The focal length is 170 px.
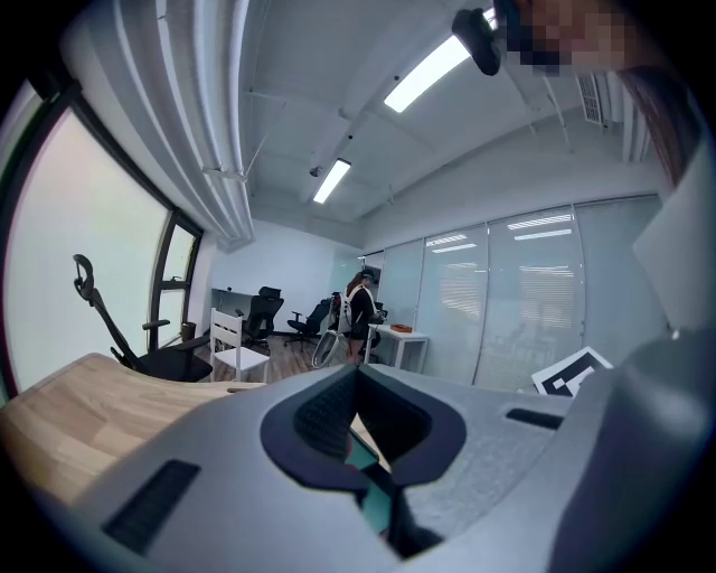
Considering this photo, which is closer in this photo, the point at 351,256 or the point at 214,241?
the point at 214,241

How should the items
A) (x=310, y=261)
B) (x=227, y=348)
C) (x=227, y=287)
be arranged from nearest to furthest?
(x=227, y=348) < (x=227, y=287) < (x=310, y=261)

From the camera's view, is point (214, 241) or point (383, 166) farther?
point (383, 166)

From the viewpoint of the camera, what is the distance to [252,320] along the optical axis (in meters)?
2.267

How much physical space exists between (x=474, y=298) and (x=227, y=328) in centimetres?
273.1

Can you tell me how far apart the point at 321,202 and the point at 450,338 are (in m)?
3.179

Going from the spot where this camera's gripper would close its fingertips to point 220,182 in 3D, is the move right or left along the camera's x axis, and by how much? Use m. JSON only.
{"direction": "left", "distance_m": 1.310}

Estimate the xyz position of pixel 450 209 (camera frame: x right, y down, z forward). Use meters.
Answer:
(1.521, -1.218, 2.445)

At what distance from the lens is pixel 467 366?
184.2 centimetres

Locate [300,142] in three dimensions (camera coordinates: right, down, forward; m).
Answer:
(-0.904, -2.223, 2.120)

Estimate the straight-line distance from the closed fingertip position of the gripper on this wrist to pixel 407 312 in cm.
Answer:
303.3

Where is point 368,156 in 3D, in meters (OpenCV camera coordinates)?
(0.181, -2.152, 2.440)

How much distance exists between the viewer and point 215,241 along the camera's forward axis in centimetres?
220.9

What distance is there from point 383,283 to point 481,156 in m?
3.055

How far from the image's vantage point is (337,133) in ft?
6.265

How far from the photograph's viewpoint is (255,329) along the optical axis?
2.294 metres

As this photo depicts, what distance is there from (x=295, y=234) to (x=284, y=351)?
263.2cm

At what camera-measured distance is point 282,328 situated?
3641 millimetres

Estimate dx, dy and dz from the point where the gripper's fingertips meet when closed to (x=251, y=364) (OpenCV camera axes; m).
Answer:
(-0.949, 0.659, 1.150)

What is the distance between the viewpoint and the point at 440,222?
260.3 centimetres

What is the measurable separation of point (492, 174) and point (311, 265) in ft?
13.034

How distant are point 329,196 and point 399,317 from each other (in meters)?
3.184

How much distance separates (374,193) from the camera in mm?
3482

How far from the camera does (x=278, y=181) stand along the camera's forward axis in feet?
10.293

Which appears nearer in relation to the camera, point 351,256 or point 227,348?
point 227,348

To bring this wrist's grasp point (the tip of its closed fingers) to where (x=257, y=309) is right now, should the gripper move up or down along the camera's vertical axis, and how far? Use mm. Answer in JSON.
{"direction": "down", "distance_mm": 329}

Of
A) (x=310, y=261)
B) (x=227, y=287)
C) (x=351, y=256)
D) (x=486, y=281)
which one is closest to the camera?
(x=486, y=281)
